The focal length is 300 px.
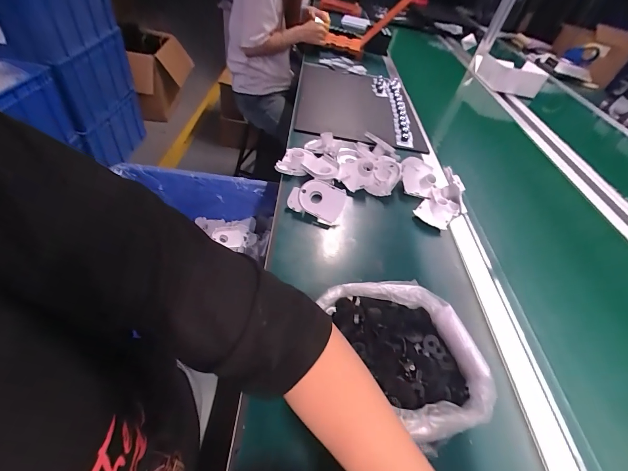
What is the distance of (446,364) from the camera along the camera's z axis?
0.345m

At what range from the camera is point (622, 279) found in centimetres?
116.7

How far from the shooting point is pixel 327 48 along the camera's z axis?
109.2 cm

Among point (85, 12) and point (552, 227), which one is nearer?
point (85, 12)

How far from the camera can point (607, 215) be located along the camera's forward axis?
1.072 m

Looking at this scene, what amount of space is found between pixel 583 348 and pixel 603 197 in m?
0.706

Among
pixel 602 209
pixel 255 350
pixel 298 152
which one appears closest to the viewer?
pixel 255 350

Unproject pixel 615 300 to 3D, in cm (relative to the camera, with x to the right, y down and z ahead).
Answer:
(123.3, 26.5, 120.8)

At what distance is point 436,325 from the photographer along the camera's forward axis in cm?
34.5

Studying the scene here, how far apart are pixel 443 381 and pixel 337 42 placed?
4.098 feet

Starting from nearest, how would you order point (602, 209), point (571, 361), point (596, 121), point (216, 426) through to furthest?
point (216, 426) < point (602, 209) < point (596, 121) < point (571, 361)

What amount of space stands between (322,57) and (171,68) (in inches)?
38.42

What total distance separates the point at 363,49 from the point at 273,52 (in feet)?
1.121

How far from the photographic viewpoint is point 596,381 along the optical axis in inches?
50.20

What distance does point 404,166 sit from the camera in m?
0.632

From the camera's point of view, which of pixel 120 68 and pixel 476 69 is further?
pixel 120 68

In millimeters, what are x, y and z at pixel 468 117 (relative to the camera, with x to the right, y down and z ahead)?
(654, -499, 1251)

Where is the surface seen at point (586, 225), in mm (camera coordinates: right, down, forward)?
(1098, -41, 1191)

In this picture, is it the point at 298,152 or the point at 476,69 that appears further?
the point at 476,69

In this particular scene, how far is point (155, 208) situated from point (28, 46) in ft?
4.272

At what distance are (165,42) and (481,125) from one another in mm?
1661

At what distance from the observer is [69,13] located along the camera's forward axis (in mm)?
1039

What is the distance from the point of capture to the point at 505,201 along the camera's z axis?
139.5cm
